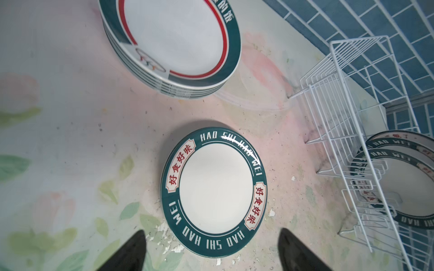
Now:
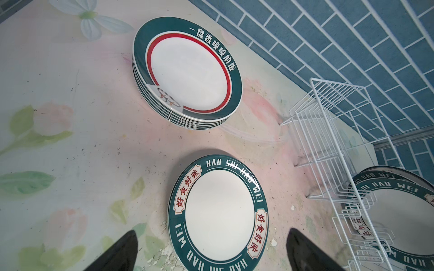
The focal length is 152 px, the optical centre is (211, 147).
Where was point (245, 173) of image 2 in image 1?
[244, 146]
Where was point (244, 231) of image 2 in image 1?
[242, 205]
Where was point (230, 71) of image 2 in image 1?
[227, 22]
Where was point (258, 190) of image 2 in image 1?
[257, 163]
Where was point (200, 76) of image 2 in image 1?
[189, 31]
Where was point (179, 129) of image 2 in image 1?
[168, 99]
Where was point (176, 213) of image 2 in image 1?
[169, 191]
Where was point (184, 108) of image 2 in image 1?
[170, 73]
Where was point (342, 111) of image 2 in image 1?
[355, 69]
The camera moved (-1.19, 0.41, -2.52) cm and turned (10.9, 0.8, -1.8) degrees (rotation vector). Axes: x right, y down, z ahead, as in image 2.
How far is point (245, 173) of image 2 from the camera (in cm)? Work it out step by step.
Match in image 1: (244, 146)
Lens distortion: small
With the camera's turn undone = (244, 146) rotated by (-10.9, -0.8, 1.8) degrees = (242, 176)
Parallax in x = 242 − 245 = -3 px, too small to triangulate
Depth by eye ≈ 29.0 cm
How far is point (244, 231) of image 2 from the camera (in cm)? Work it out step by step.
Match in image 1: (242, 205)
Lens distortion: small, but non-square pixels can throw off triangulation
Depth by eye ≈ 27.0 cm
